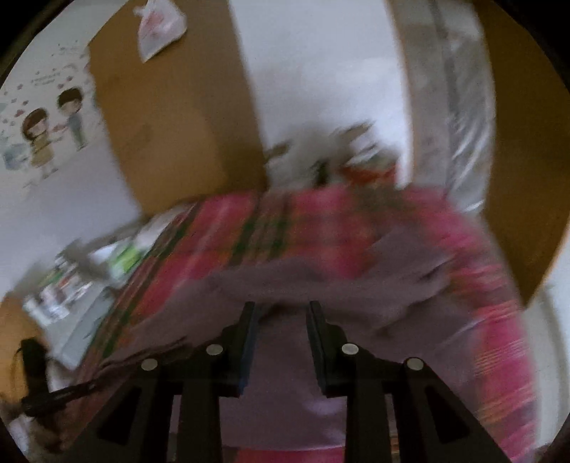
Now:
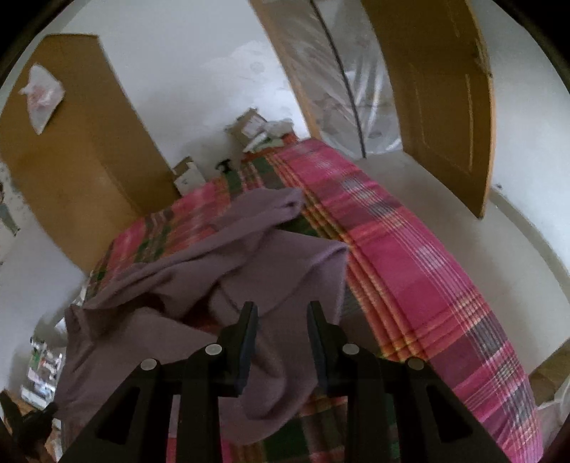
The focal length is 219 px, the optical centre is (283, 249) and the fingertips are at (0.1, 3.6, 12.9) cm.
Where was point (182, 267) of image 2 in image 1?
[366, 306]
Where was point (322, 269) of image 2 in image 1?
[463, 337]
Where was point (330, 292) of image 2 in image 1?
[464, 358]
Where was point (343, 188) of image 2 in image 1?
[473, 264]
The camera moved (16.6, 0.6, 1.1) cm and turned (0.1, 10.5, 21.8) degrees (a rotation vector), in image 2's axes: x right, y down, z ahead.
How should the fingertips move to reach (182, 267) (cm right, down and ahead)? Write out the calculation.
Match in image 1: (366, 306)
Lens distortion: too large to triangulate
Depth ≈ 22.8 cm
Right of the camera ≈ -11.4 cm
Down from the camera ≈ 2.0 cm
From the fingertips = (right, down, depth) − fingertips = (-11.4, 2.0, 22.8) − (0.1, 3.6, 12.9) = (-11.5, -1.6, 9.9) cm
Is that point where the fingertips would close? no
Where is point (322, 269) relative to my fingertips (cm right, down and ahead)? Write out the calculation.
Match in image 1: (463, 337)
Lens distortion: too large to triangulate
Depth ≈ 21.7 cm
Right of the camera = (x − centre x) × depth / focal length = (322 − 283) × 21.7 / 219 = 3.9 cm
Down from the camera = (y − centre y) × depth / focal length = (269 − 249) × 21.7 / 219 = 2.0 cm
From the fingertips = (right, down, depth) − fingertips = (3.9, 2.0, 21.7) − (0.1, 3.6, 12.9) = (3.8, -1.6, 8.8) cm
Is that point where the fingertips would close? no
